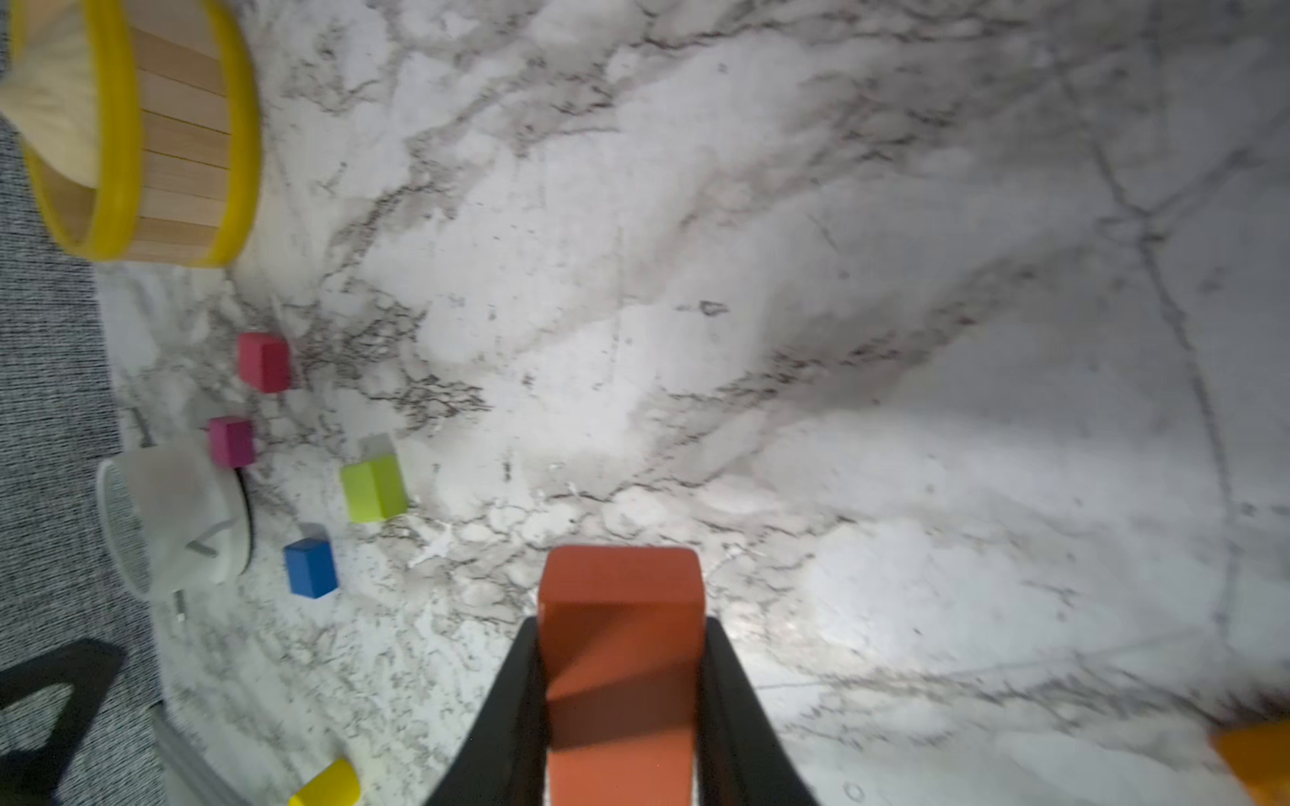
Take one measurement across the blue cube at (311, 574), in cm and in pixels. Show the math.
Actual size ≈ 3.6 cm
Opposite edges: (305, 538), (316, 598)
Apparent size = √((316 − 305)² + (598 − 538)²) = 61 px
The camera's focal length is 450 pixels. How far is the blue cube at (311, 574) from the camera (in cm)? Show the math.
Distance = focal length × actual size ÷ apparent size = 450 × 3.6 ÷ 61 = 26.6 cm
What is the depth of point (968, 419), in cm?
11.9
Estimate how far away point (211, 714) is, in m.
0.44
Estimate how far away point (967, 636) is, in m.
0.12
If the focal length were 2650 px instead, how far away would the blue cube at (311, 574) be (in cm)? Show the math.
Distance = focal length × actual size ÷ apparent size = 2650 × 3.6 ÷ 61 = 156.4 cm
